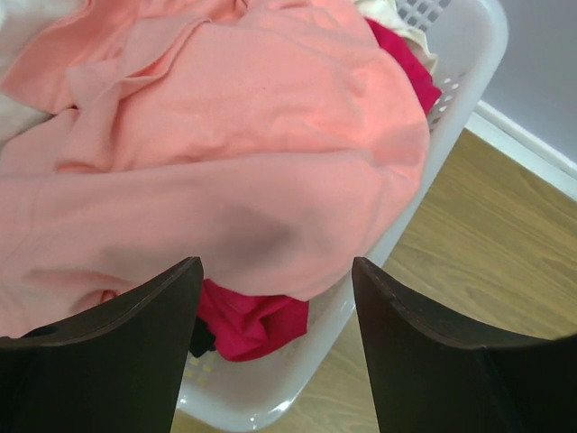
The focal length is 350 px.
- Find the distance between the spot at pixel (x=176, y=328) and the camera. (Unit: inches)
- 4.6in.
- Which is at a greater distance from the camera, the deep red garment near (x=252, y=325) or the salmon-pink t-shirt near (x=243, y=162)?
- The deep red garment.
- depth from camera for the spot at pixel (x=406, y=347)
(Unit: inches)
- 3.3in.
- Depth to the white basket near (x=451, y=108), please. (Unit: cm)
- 24.5cm.
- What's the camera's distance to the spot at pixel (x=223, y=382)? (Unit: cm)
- 23.5cm.
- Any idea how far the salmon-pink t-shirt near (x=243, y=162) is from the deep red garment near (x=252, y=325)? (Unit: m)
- 0.118m.
